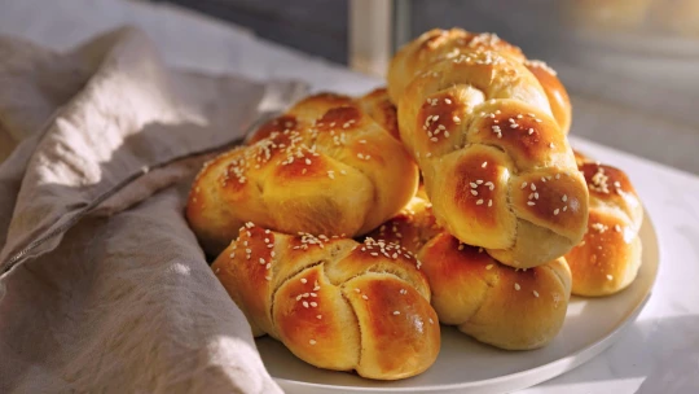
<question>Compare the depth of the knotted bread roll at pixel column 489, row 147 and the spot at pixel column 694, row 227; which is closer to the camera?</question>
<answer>The knotted bread roll at pixel column 489, row 147 is in front.</answer>
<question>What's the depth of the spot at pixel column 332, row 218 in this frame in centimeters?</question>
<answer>Depth: 61.5 cm.</answer>
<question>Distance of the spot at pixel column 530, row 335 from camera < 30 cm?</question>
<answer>no</answer>
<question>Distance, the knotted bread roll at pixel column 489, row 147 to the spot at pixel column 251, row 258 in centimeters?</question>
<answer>Roughly 12.2 cm.</answer>
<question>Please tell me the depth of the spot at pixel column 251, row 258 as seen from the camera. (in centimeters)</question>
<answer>Its depth is about 59.1 cm.</answer>
